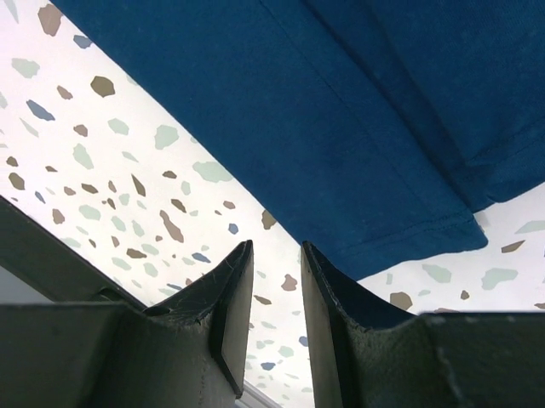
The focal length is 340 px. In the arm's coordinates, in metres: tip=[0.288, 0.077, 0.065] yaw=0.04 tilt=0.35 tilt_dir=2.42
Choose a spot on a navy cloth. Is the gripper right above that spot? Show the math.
Navy cloth: pixel (351, 161)
Spot straight below the gripper: (302, 183)
Gap right in the image ≈ 0.026 m
Gap up in the image ≈ 0.019 m
Image right, in the arm's axes = (cos(yaw), sin(yaw)) = (cos(0.04), sin(0.04)) = (0.999, 0.040)
Image up, in the arm's axes = (-sin(yaw), cos(yaw)) = (-0.040, 0.999)
Move = gap right * image right + gap up * image up = 0.026 * (0.999, 0.040) + 0.019 * (-0.040, 0.999) = (0.025, 0.020) m
Target = tip + move = (0.288, 0.077) + (0.025, 0.020) = (0.313, 0.097) m
Length of the move = sqrt(0.025^2 + 0.020^2) = 0.032 m
Lined up (within 0.02 m)? 0.032 >= 0.02, so no
